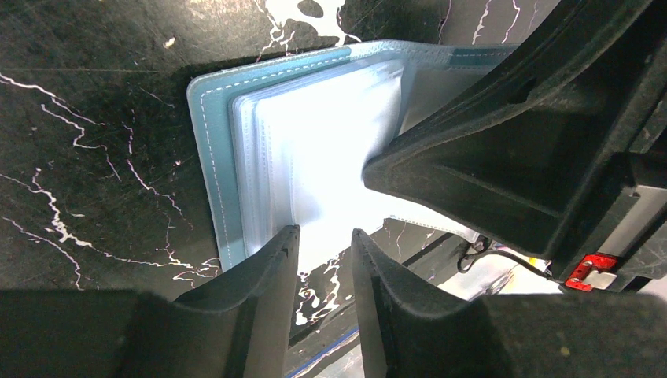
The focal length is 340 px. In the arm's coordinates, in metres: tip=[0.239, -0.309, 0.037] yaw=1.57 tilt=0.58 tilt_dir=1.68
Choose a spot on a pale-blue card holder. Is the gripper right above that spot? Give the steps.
Pale-blue card holder: pixel (208, 157)
Going straight down, the gripper lands at: (311, 219)
Gap right in the image ≈ -0.033 m
Gap up in the image ≈ 0.046 m
Image right, in the arm's axes = (cos(yaw), sin(yaw)) = (cos(1.57), sin(1.57)) = (0.001, 1.000)
Image up, in the arm's axes = (-sin(yaw), cos(yaw)) = (-1.000, 0.001)
Move = gap right × image right + gap up × image up = -0.033 × (0.001, 1.000) + 0.046 × (-1.000, 0.001) = (-0.046, -0.033) m
New position = tip + move = (0.239, -0.309) + (-0.046, -0.033) = (0.193, -0.342) m
Distance to move = √((-0.046)² + (-0.033)²) = 0.057 m
Lined up (within 0.02 m)? 0.057 ≥ 0.02, so no
